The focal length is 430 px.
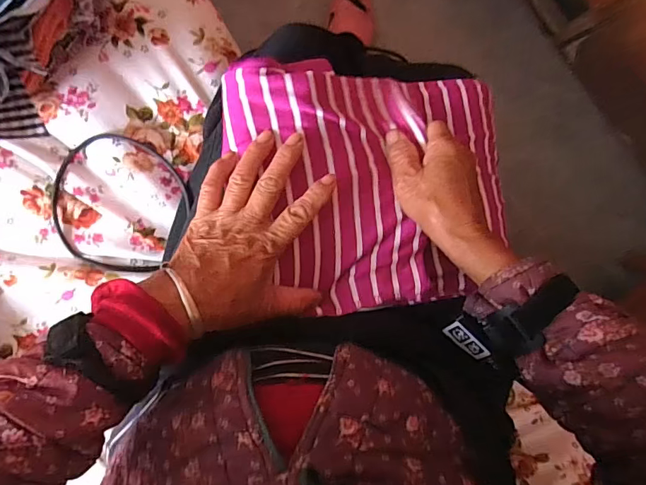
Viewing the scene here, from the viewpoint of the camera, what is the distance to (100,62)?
1.405ft

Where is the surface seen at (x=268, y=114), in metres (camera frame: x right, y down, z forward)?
(-0.045, -0.107, 0.362)

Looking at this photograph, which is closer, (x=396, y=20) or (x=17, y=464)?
(x=17, y=464)

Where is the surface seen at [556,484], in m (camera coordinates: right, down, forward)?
(0.252, 0.261, 0.469)

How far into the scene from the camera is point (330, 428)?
11.09 inches

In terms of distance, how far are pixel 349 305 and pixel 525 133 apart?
0.85m

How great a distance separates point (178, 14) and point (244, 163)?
0.670ft

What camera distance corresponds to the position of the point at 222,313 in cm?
31.7

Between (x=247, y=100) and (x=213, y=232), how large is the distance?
113mm

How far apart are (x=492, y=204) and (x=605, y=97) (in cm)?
70.8

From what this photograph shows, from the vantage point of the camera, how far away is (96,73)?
16.84 inches

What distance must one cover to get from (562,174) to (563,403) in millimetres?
862

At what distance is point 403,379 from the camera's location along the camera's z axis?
1.070 feet

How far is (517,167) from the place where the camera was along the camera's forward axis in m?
1.07

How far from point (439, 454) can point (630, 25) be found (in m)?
0.84

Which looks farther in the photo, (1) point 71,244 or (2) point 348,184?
(1) point 71,244

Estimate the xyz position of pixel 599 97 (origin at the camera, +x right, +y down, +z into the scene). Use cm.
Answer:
(58.9, -30.9, 92.5)

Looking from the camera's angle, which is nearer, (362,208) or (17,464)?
(17,464)

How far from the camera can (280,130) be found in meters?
0.36

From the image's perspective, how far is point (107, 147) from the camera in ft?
1.41

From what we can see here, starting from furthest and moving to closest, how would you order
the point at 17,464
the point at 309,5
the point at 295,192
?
the point at 309,5 > the point at 295,192 > the point at 17,464

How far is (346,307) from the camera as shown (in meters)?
0.37

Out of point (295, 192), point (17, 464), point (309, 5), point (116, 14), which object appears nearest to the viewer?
point (17, 464)
